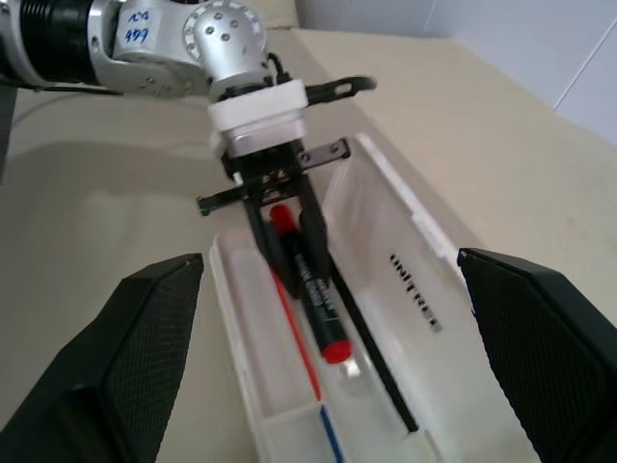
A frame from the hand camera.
Input: which is nearer, the surface at (568, 333) or the surface at (259, 21)
Output: The surface at (568, 333).
Input: Estimate the distance from the camera to the surface at (569, 87).
Output: 65.9 cm.
Input: Let me know how far beyond the surface at (347, 395) the surface at (442, 207) sits along the viewing direction.
Output: 17.4 cm.
